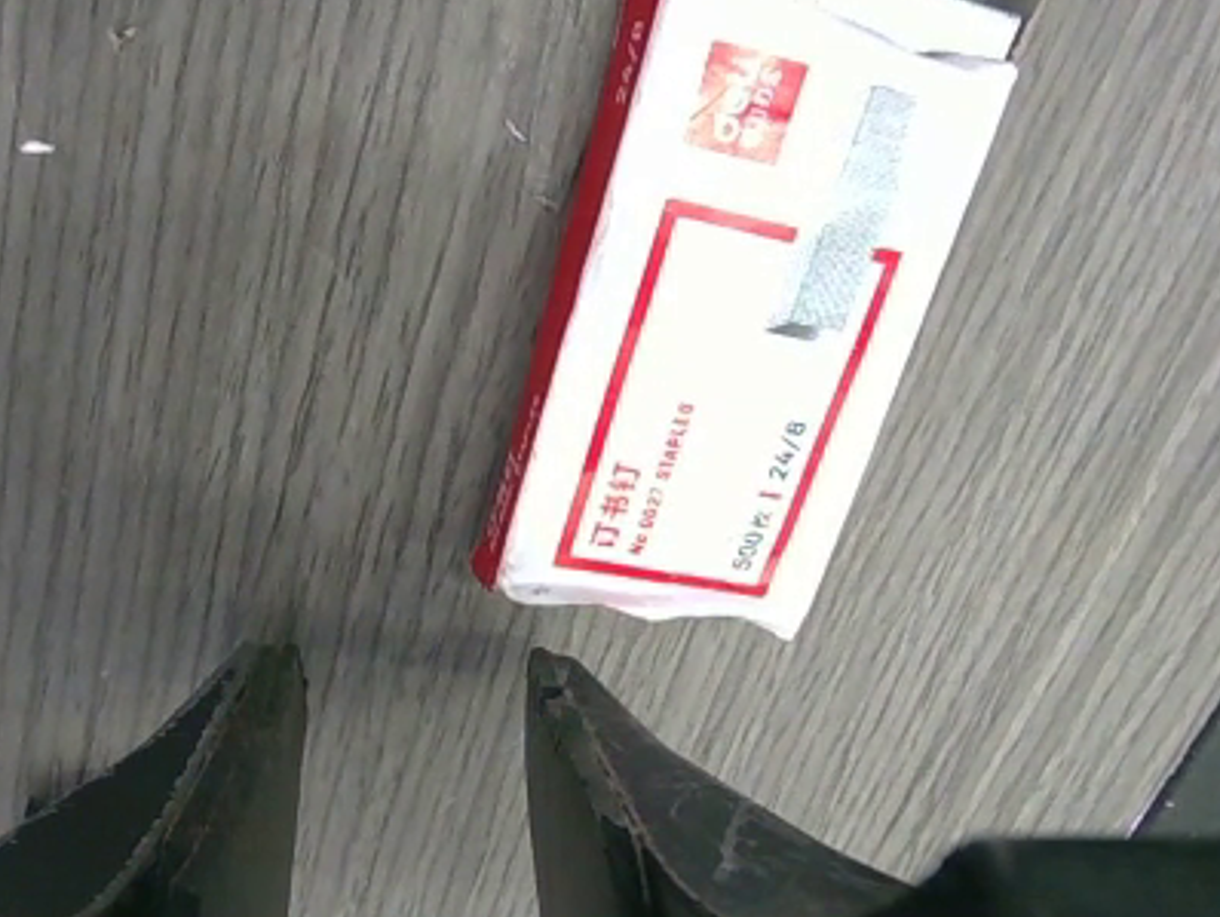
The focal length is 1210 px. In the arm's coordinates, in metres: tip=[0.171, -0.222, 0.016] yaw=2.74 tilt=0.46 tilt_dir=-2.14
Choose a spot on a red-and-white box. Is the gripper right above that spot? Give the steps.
Red-and-white box: pixel (783, 161)
Spot straight below the gripper: (404, 652)
Offset right in the image ≈ 0.038 m
Offset up in the image ≈ 0.062 m
Image right, in the arm's axes = (cos(yaw), sin(yaw)) = (cos(2.74), sin(2.74)) = (-0.920, 0.391)
Image up, in the arm's axes = (-sin(yaw), cos(yaw)) = (-0.391, -0.920)
Move = offset right × image right + offset up × image up = 0.038 × (-0.920, 0.391) + 0.062 × (-0.391, -0.920) = (-0.059, -0.042) m
Goal = tip + move = (0.171, -0.222) + (-0.059, -0.042) = (0.112, -0.264) m
Distance to move = √((-0.059)² + (-0.042)²) = 0.072 m
Lined up (within 0.02 m)? 0.072 ≥ 0.02, so no
